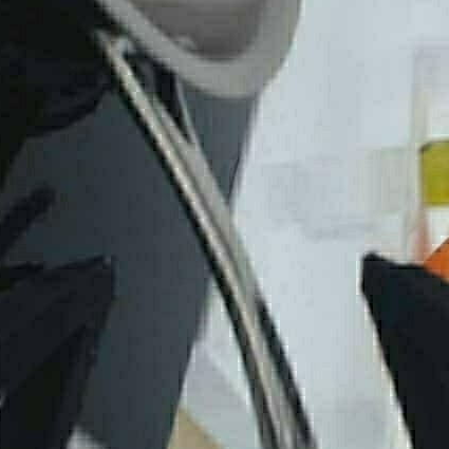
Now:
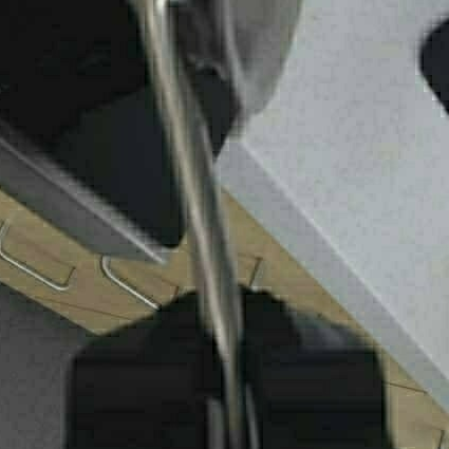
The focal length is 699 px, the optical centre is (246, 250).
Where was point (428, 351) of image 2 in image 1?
out of view
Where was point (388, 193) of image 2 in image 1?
[326, 360]
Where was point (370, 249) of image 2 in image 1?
[317, 419]
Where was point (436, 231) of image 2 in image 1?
[362, 393]
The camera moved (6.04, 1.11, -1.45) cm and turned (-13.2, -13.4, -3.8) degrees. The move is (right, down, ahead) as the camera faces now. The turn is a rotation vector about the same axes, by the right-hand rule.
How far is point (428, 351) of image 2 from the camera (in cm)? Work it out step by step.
Same point in image 1: out of view, so can't triangulate
Depth ≈ 50.7 cm
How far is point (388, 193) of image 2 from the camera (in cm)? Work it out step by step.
Same point in image 1: (326, 360)
Lens distortion: small
Corrected for the turn = (326, 360) rotated by (13.2, 13.4, 3.8) degrees = (496, 210)
Parallax in x = 496 − 388 = 108 px
Pixels from centre = 496 − 246 = 250 px
Depth = (focal length × move right − pixels from centre × move ahead) / parallax = (699 × 6.04 − 250 × (-1.45)) / 108 = (4221.96 − (-362.5)) / 108 = 4584.46 / 108 = 42.4 cm
